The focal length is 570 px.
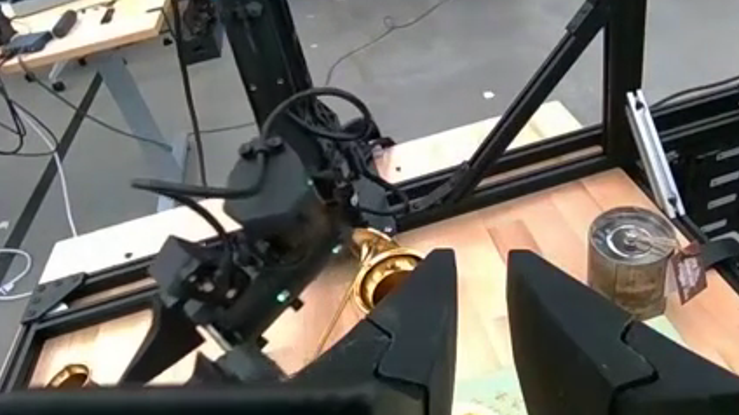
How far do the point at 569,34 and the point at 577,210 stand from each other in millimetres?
210

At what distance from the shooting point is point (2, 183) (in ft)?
9.549

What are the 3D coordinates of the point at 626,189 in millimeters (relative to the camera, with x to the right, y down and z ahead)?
(320, -22, 669)

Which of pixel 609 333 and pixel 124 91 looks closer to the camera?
pixel 609 333

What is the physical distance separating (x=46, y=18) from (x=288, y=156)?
75.90 inches

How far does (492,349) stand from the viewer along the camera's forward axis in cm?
54.4

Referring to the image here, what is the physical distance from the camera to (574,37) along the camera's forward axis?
1.886 feet

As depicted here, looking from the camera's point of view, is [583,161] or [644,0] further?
[583,161]

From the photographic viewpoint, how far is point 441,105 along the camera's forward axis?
2.568 meters

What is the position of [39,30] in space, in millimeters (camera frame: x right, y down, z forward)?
(-1024, -555, 1852)

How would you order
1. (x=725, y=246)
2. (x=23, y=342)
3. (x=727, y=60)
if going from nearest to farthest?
(x=725, y=246) → (x=23, y=342) → (x=727, y=60)

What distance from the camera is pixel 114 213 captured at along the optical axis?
2.477 meters

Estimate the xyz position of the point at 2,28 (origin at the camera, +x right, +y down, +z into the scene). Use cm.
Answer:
(-112.1, -55.2, 183.6)

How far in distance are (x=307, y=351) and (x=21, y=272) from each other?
2.146m

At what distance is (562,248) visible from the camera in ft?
2.034

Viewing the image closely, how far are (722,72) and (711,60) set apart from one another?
112 millimetres

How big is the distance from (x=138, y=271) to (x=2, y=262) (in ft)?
6.706

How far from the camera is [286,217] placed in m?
0.409

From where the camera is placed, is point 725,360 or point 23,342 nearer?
point 725,360

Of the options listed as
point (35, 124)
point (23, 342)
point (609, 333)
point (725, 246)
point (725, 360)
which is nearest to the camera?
point (609, 333)

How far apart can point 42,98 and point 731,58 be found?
3.779 meters

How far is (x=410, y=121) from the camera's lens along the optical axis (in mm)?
2521

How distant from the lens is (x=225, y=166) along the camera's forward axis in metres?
2.549
